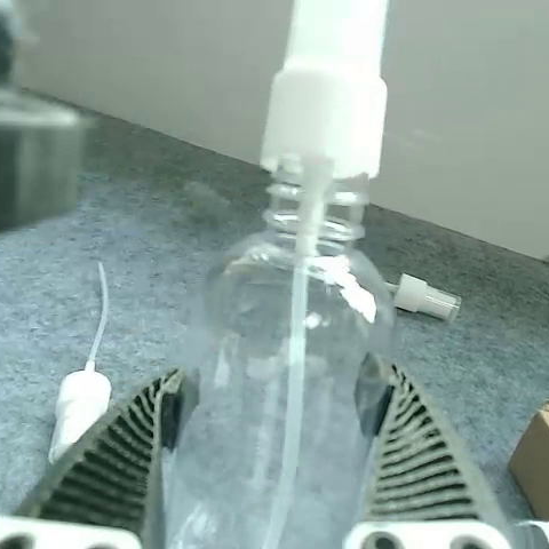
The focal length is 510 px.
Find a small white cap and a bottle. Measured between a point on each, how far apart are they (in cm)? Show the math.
Small white cap: pixel (415, 296), depth ≈ 33.8 cm
Bottle: pixel (228, 480), depth ≈ 12.9 cm
Difference in the image plane ≈ 11.1 cm
Depth difference = 33.8 - 12.9 = 20.9 cm
Distance = √(difference in the image plane² + depth difference²) = √(11.1² + 20.9²) = 23.7 cm
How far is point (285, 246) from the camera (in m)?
0.116
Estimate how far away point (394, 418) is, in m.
0.124
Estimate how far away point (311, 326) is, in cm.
11.4
